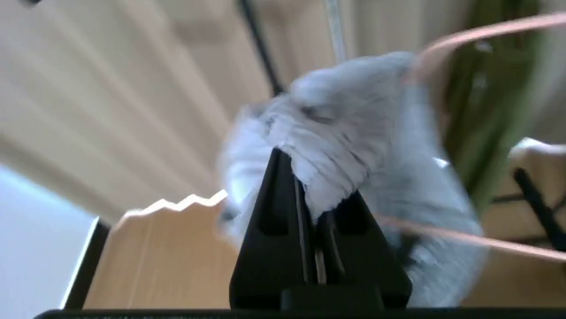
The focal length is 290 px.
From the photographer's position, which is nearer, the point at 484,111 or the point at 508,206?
the point at 484,111

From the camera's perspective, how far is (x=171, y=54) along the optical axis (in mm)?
808

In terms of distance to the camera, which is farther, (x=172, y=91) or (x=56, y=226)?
(x=56, y=226)

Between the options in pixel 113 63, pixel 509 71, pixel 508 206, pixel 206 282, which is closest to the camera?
pixel 509 71

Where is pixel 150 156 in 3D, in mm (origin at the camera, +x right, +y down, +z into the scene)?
(-531, -11, 1200)

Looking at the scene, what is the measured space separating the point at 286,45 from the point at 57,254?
4.790 ft

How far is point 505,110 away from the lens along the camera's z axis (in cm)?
50.9

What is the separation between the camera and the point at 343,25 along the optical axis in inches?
27.48

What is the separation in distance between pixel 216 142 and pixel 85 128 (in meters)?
0.47

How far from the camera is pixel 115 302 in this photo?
1389 mm

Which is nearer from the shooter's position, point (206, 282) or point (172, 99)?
point (172, 99)

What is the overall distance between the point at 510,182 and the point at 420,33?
29.99 inches

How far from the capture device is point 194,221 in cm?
149.7

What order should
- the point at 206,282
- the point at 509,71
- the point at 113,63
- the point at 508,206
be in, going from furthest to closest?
the point at 206,282 → the point at 508,206 → the point at 113,63 → the point at 509,71

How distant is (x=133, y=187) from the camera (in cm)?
141.3

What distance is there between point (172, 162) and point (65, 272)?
0.82 metres

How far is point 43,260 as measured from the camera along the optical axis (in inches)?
52.66

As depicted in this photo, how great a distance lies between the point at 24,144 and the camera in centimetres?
111.6

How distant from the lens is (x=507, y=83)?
47.7 cm

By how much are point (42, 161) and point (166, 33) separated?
35.85 inches

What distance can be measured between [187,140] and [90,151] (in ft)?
1.33

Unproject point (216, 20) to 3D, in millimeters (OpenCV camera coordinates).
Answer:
(-163, -355, 748)

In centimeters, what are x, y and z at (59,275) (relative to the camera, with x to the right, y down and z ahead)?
(-105.5, 55.6, 139.0)
